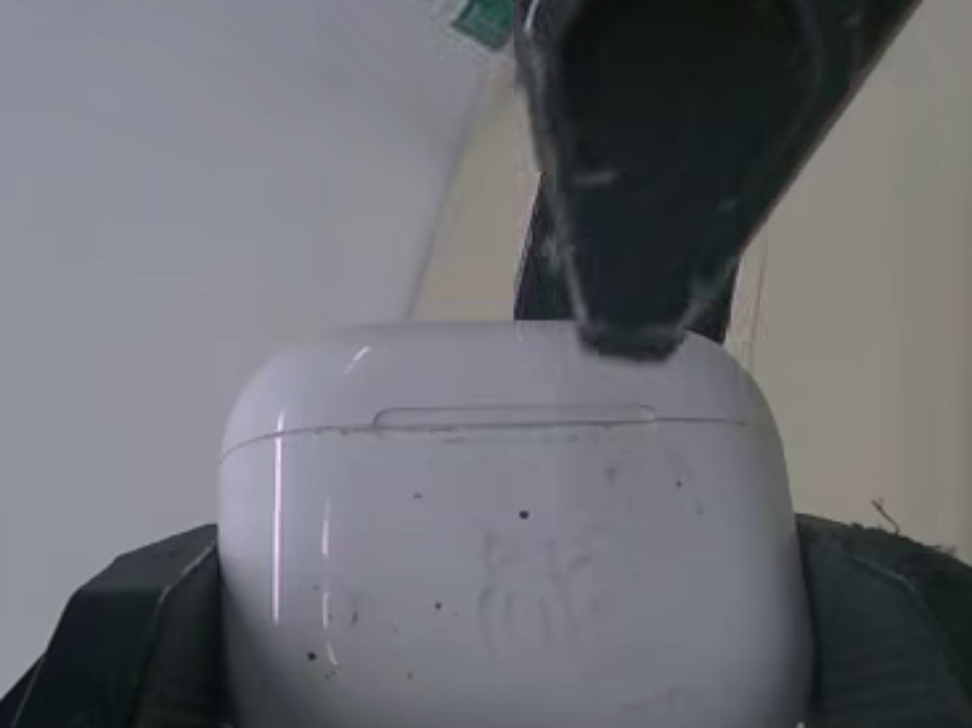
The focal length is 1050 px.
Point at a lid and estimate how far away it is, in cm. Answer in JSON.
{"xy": [395, 374], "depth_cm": 9.1}
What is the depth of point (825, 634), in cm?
8.8
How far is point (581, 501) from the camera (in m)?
0.087
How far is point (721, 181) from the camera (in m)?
0.074
